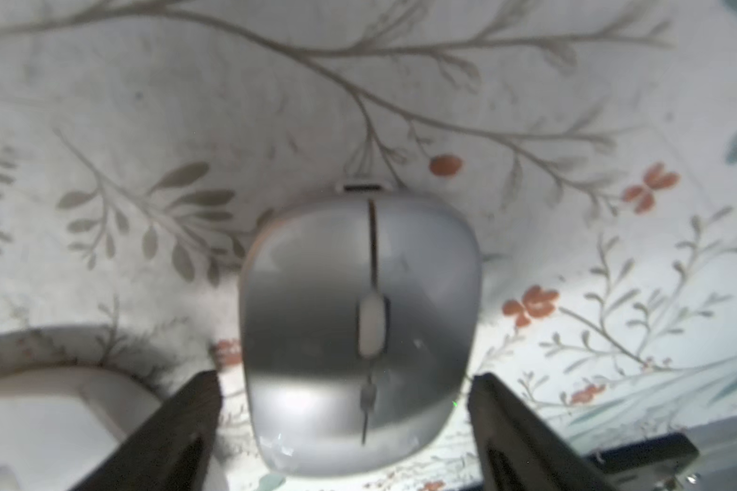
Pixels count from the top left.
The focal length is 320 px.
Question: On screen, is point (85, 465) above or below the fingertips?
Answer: Below.

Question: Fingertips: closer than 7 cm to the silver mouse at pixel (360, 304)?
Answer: Yep.

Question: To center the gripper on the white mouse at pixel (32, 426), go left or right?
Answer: left

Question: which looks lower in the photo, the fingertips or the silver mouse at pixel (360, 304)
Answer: The fingertips.

